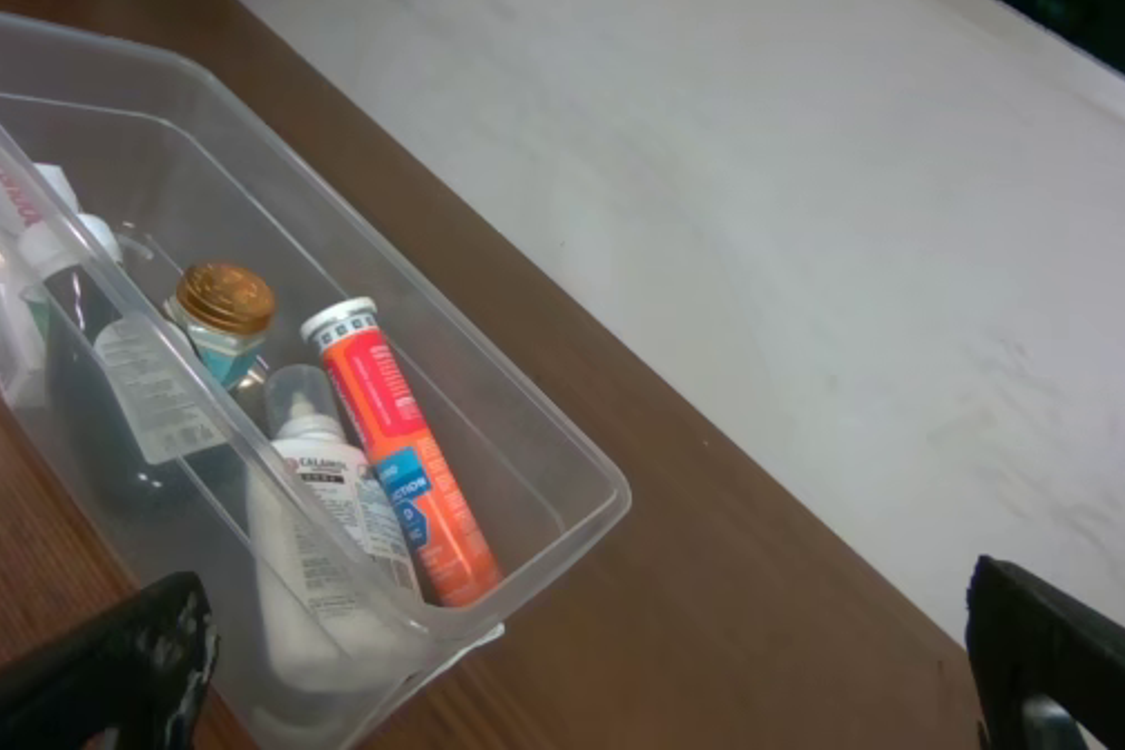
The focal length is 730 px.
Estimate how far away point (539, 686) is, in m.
0.314
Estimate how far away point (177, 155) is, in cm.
38.1
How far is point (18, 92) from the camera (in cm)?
31.1
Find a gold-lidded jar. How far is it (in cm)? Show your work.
Position in the image: (219, 304)
Edges: (184, 273), (258, 347)
Size in pixels = √((258 - 184)² + (347 - 273)²) = 105 px
True size ≈ 4.5 cm
Depth = focal length · true size / size in pixels = 730 · 4.5 / 105 = 31.3 cm
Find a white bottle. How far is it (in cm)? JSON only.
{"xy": [358, 661], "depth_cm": 22.4}
